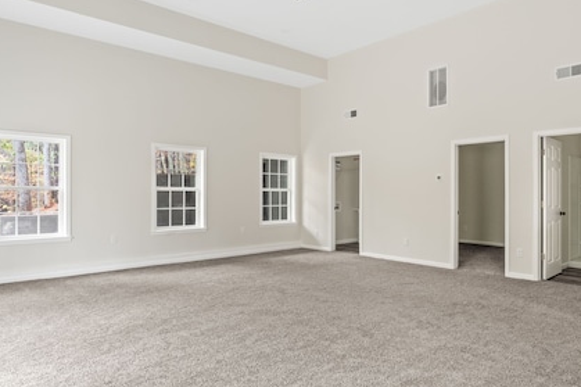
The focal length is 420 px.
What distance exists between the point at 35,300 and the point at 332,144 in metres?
5.44

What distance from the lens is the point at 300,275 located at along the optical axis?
6127mm

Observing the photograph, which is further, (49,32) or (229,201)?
(229,201)

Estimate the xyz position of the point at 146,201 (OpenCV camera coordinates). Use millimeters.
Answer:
(-2331, 146, 7320)

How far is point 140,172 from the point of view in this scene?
23.8 ft

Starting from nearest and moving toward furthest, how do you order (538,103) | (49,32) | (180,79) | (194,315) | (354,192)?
(194,315)
(538,103)
(49,32)
(180,79)
(354,192)

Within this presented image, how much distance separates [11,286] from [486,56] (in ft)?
23.5

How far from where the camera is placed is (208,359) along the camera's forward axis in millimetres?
3106

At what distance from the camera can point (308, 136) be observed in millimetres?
9035

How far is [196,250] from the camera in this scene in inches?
307

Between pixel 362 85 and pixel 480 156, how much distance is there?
11.5 feet

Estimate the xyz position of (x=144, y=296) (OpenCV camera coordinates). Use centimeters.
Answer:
(-166, 120, 515)

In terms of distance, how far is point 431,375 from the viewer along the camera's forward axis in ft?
8.65

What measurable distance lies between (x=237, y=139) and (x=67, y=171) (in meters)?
2.89

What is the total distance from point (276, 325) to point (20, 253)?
4324 millimetres

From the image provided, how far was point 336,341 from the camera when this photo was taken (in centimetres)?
334

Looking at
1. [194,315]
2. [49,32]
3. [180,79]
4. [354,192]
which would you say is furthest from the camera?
[354,192]

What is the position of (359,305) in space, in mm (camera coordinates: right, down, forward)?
(746, 1193, 4377)

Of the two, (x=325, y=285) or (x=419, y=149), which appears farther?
(x=419, y=149)

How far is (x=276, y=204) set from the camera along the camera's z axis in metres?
9.01

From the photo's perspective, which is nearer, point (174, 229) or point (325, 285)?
point (325, 285)

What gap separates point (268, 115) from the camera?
873cm

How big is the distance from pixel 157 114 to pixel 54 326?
164 inches
